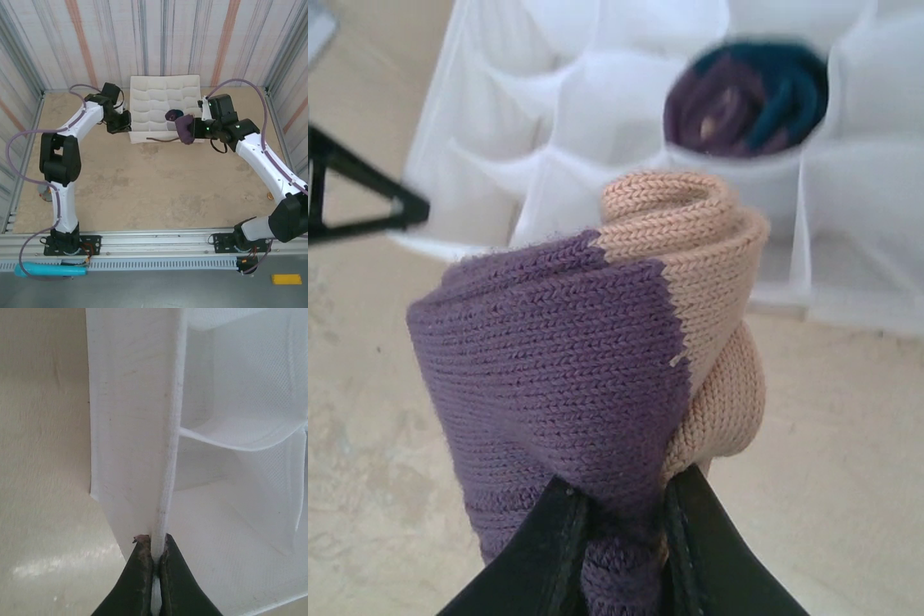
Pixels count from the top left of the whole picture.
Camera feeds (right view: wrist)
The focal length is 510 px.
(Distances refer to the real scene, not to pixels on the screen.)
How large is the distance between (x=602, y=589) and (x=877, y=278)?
0.256 m

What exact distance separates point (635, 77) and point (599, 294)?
0.266 m

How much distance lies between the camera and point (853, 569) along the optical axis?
10.12 inches

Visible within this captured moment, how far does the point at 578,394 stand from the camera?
71 millimetres

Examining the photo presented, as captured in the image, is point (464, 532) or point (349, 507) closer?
point (464, 532)

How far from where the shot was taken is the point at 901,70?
0.754 feet

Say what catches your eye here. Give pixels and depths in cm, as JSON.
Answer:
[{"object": "rolled peach-toed sock", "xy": [602, 361], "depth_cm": 7.0}, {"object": "teal-heeled sock", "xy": [749, 96], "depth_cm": 25.0}]

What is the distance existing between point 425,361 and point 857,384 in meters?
0.254

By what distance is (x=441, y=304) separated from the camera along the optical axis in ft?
0.264

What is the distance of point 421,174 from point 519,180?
0.062m

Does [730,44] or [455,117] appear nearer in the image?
[730,44]

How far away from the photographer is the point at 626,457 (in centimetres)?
7.3

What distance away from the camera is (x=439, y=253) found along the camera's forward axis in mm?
314

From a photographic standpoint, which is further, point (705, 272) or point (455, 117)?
point (455, 117)

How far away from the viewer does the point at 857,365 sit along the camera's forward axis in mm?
277

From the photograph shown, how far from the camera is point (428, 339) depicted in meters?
0.082

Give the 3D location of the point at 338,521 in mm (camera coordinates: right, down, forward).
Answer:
(-226, 174, 412)

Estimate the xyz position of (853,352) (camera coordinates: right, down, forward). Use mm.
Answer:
(132, 25, 279)
